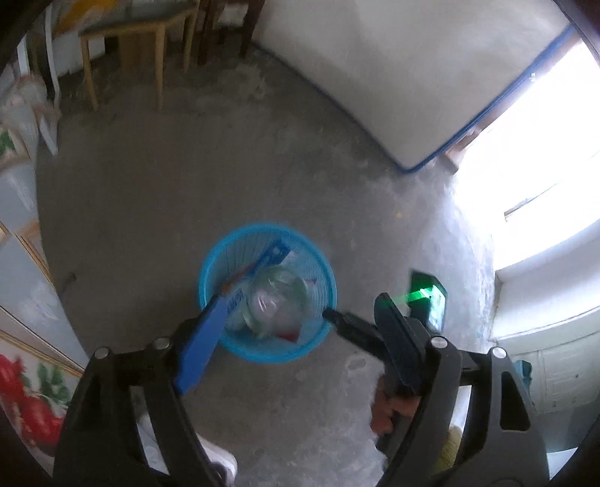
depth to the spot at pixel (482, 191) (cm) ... 150
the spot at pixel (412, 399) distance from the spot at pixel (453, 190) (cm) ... 146
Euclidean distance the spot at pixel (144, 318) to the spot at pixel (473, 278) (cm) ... 144
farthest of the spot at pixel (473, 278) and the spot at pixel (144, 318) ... spot at pixel (473, 278)
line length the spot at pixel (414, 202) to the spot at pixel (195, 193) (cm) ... 92
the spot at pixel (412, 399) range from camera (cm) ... 16
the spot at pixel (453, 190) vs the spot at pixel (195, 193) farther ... spot at pixel (453, 190)
